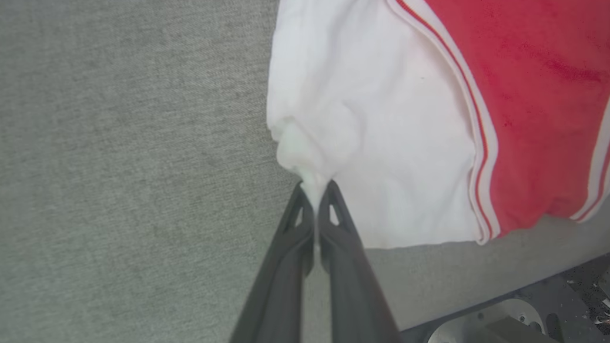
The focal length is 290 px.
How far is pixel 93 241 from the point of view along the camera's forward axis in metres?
0.142

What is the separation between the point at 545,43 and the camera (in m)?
0.143

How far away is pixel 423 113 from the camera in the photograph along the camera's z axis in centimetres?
13.9

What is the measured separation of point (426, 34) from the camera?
5.38 inches

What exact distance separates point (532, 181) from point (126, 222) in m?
0.205

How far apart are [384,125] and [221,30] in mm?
91

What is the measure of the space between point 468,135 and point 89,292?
0.201 metres

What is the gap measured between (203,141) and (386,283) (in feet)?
0.397

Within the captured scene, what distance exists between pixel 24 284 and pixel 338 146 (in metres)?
0.163

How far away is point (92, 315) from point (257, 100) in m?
0.131

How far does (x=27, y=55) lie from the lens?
138 mm

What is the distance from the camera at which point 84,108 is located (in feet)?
0.455

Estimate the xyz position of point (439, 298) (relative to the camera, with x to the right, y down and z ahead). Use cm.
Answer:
(7.9, 7.5, 16.3)

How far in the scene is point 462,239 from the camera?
0.149 metres

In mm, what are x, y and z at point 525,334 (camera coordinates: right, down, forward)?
(284, 212, 340)

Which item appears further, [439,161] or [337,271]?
[439,161]

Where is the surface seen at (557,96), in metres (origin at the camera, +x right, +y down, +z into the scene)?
(0.139, -0.041, 0.142)

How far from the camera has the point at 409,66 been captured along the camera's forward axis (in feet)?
0.456

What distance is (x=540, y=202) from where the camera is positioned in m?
0.142

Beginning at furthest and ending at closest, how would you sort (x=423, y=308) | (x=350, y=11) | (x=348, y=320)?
(x=423, y=308)
(x=350, y=11)
(x=348, y=320)

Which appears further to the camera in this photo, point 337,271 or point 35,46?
point 35,46

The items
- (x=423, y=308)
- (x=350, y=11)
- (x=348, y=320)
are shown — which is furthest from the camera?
(x=423, y=308)

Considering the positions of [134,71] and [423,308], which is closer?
[134,71]
